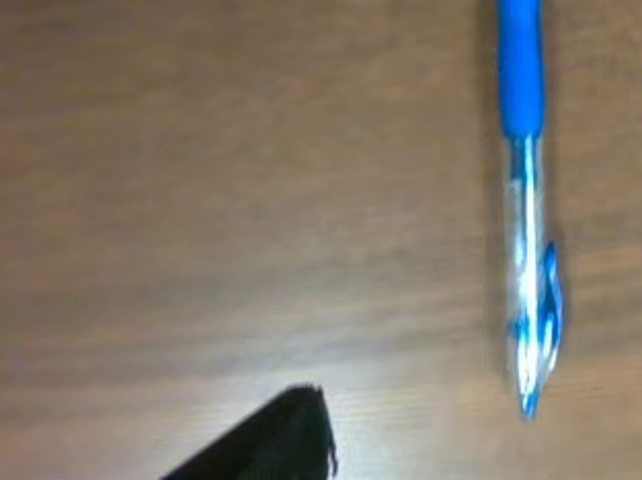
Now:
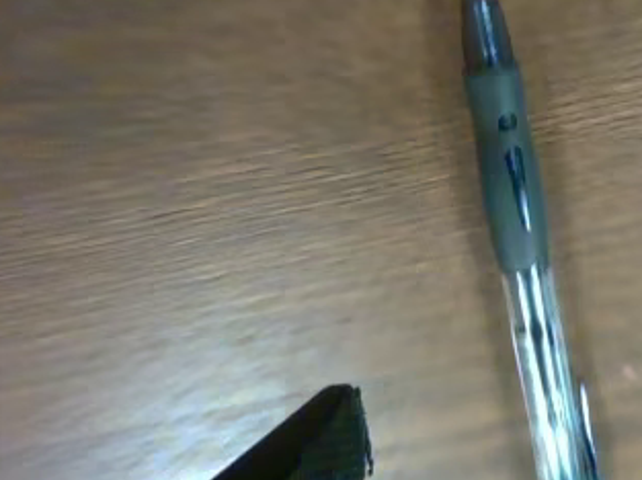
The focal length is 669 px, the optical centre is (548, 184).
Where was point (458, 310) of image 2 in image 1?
out of view
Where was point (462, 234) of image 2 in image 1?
out of view
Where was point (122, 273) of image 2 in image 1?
[426, 118]
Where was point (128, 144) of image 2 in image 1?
[447, 20]
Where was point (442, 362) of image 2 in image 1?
out of view
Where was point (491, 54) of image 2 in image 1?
out of view
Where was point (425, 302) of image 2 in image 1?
out of view
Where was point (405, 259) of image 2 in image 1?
[632, 118]
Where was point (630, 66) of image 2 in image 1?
out of view
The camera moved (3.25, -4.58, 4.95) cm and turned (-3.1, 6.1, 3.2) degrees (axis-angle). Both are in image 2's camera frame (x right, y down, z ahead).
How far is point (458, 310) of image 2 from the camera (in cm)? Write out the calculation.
Same point in image 1: out of view, so can't triangulate
Estimated depth ≈ 14.5 cm
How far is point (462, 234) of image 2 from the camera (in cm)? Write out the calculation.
Same point in image 1: out of view, so can't triangulate
Estimated depth ≈ 14.0 cm
